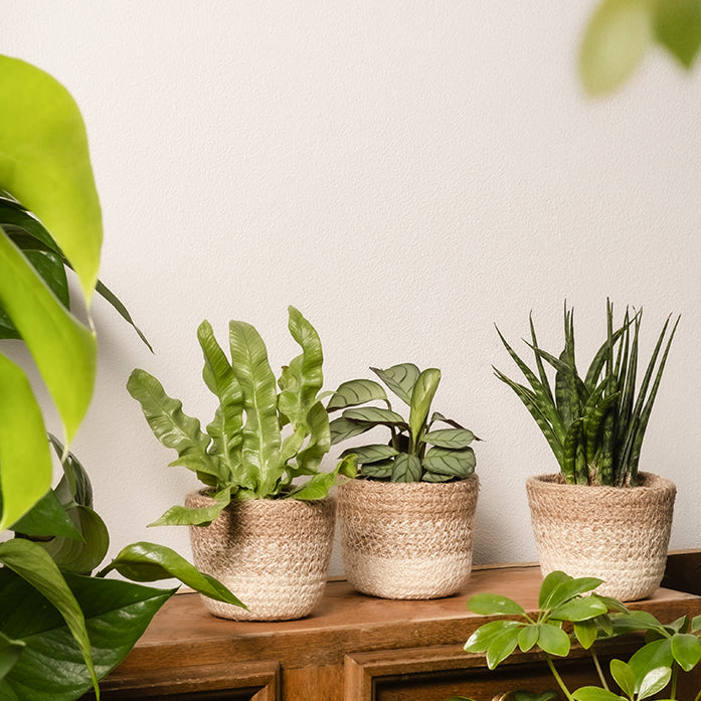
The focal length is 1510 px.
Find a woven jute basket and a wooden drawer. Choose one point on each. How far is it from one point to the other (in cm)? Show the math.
Woven jute basket: at (604, 531), depth ≈ 150.6 cm
Wooden drawer: at (422, 687), depth ≈ 145.0 cm
Gap in the image plane ≈ 23.4 cm
Depth gap = 150.6 - 145.0 = 5.6 cm
Total distance = √(gap in the image plane² + depth gap²) = √(23.4² + 5.6²) = 24.1 cm
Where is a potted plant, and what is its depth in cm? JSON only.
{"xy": [253, 470], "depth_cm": 142.8}
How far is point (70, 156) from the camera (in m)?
0.84
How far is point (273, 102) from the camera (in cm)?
162.7
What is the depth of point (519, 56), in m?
1.75
